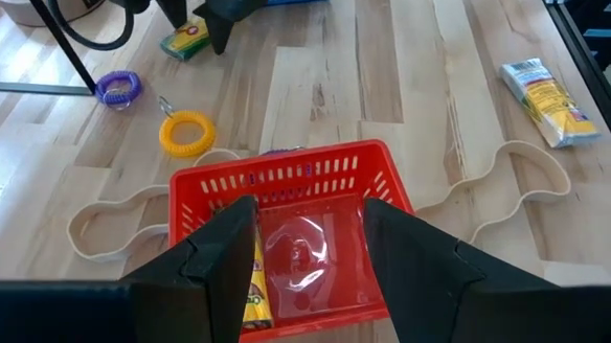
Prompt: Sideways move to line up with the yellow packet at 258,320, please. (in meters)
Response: Left by 0.02 m.

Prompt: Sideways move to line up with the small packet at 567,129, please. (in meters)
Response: Right by 0.23 m.

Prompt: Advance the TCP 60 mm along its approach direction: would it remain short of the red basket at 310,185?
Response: Yes.

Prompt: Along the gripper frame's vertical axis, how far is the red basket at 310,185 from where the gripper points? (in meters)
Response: Down by 0.06 m.

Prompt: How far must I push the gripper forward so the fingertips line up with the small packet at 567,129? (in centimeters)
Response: 18 cm.

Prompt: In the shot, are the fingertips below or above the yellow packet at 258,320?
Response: Above.

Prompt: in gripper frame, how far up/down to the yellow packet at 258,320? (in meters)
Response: Down by 0.10 m.

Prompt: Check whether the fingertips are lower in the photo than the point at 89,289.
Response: No.

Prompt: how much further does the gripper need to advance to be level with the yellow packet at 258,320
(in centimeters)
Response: 5 cm.

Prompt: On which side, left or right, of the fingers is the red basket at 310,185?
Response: Right.

